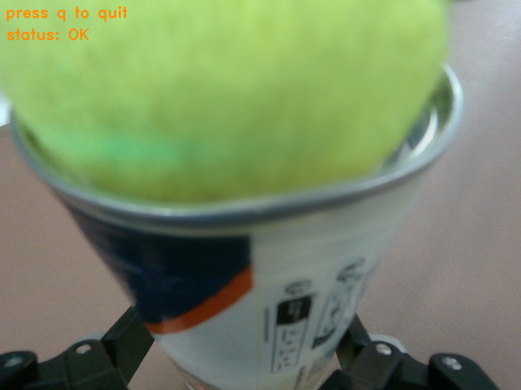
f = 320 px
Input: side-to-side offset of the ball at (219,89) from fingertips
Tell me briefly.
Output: Should be 0.006 m left.
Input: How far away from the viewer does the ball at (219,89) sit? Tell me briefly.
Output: Looks like 0.115 m.
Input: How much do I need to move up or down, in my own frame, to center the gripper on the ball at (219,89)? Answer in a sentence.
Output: Moving 0.106 m up aligns it.
